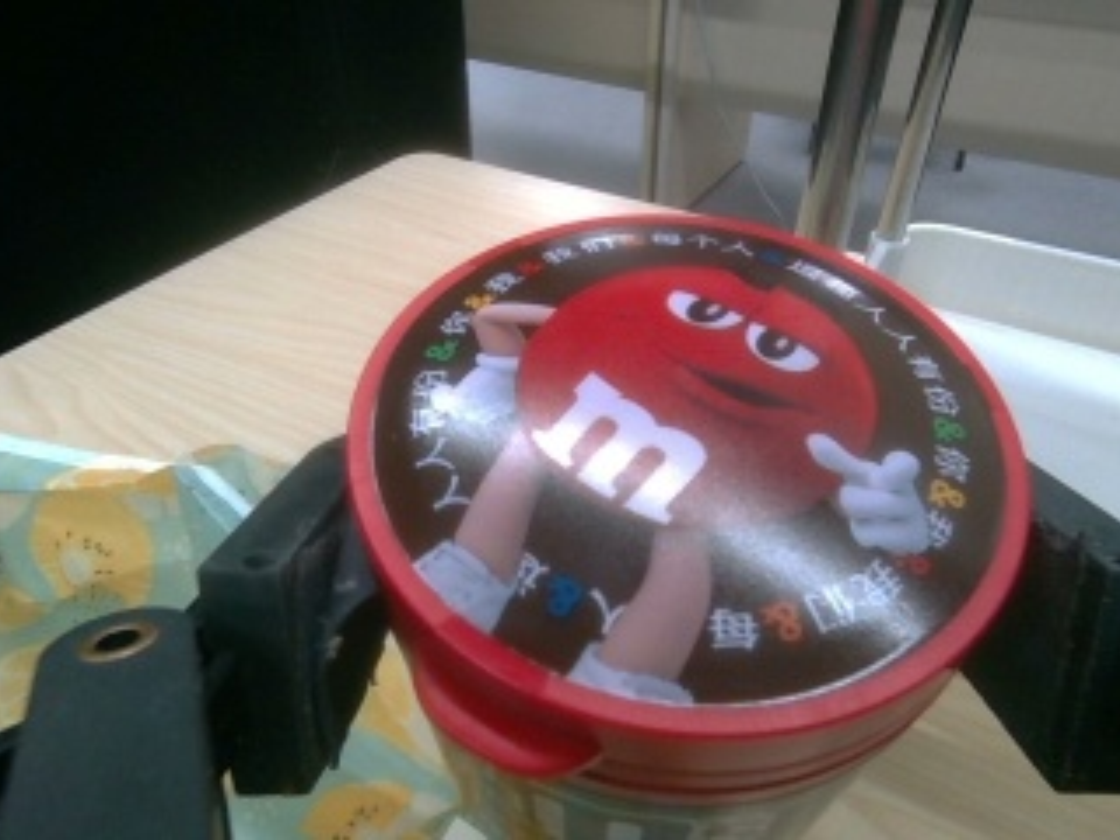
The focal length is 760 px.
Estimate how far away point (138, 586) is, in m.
0.22
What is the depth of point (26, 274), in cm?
90.8
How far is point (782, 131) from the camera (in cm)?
215.9
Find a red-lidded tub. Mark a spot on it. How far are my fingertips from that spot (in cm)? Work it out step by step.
Where the fingertips would meet: at (643, 464), depth ≈ 11.2 cm
Red-lidded tub: at (684, 453), depth ≈ 7.5 cm
Ahead = object depth - fingertip depth = 7.5 - 11.2 = -3.7 cm
Right of the fingertips ≈ 0.1 cm
Down from the fingertips ≈ -0.3 cm
Distance = √(ahead² + right² + down²) = √((-3.7)² + 0.1² + (-0.3)²) = 3.7 cm
